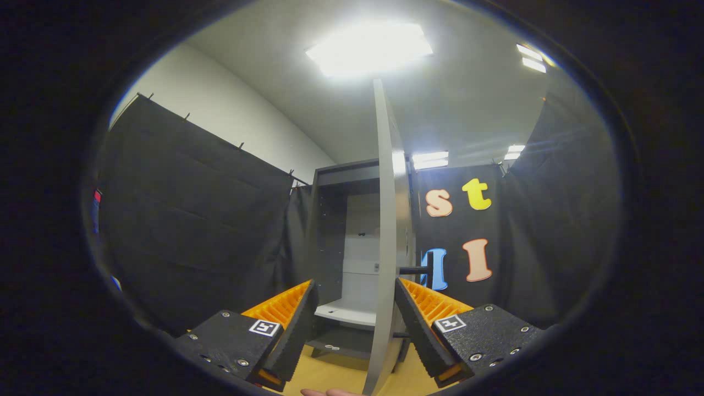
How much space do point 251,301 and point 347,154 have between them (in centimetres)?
295.9

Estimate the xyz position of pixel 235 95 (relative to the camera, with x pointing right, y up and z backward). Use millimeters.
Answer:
(-1378, 1420, -1307)

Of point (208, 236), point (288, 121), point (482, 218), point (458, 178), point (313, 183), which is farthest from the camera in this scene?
point (288, 121)

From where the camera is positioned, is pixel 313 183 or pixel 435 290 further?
pixel 435 290

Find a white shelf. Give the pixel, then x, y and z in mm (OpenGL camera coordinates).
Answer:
[344,313], at (-49, -480, -577)

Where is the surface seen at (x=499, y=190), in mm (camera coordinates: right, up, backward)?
(1073, 131, -1042)

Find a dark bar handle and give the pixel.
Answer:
(415, 270)

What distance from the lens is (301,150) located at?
246.4cm

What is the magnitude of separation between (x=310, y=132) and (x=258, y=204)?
1.918 metres

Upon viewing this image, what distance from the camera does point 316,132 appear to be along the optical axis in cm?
264.3

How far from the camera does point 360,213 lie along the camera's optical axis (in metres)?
0.901

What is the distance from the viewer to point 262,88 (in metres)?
1.625

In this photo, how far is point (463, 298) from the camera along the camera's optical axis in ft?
2.589

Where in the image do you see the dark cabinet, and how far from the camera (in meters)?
(341, 175), 0.671 meters

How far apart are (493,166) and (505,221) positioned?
1.948ft

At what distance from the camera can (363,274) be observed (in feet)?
2.530

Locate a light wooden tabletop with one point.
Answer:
[324, 377]

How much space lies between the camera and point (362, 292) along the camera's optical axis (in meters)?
0.741

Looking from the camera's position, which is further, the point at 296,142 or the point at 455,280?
the point at 296,142

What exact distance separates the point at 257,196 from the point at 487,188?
179.4 centimetres

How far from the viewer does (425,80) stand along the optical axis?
143.2 cm
